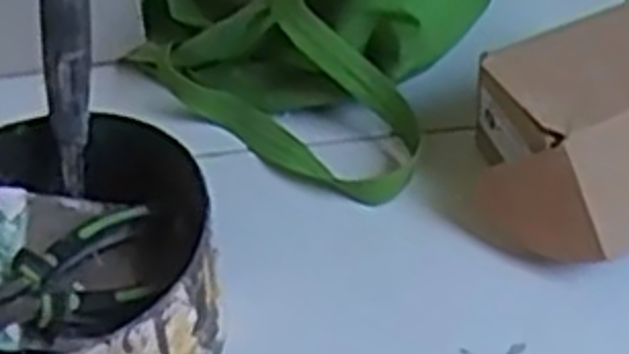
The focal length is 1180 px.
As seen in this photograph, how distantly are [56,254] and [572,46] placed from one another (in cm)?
33.3

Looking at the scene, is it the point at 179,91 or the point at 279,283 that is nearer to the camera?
the point at 279,283

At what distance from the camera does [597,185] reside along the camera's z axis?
669 mm

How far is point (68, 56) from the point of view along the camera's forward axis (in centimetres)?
66.2

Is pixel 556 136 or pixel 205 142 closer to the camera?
pixel 556 136

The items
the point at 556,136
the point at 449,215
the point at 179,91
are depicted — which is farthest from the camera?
the point at 179,91

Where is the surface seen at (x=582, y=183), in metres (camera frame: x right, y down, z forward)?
(0.153, 0.004, 0.664)

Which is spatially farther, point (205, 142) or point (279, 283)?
point (205, 142)

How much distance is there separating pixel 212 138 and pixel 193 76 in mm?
46

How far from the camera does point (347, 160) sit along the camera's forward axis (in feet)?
2.562

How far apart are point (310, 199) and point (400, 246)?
67 millimetres

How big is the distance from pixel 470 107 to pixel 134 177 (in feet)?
0.755

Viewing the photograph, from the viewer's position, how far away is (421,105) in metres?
0.782

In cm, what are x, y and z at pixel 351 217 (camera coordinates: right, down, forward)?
(2.3, 2.5, 73.7)

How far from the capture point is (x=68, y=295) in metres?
0.620

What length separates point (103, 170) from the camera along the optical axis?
0.698m

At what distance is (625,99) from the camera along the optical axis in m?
0.682

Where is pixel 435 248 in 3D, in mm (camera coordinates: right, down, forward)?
(74, 44, 721)

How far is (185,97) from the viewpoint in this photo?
0.813m

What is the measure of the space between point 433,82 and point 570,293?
0.182 metres

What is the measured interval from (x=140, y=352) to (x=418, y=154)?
245 millimetres

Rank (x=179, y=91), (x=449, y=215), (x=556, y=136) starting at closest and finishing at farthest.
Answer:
(x=556, y=136)
(x=449, y=215)
(x=179, y=91)

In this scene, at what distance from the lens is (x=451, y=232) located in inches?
28.77
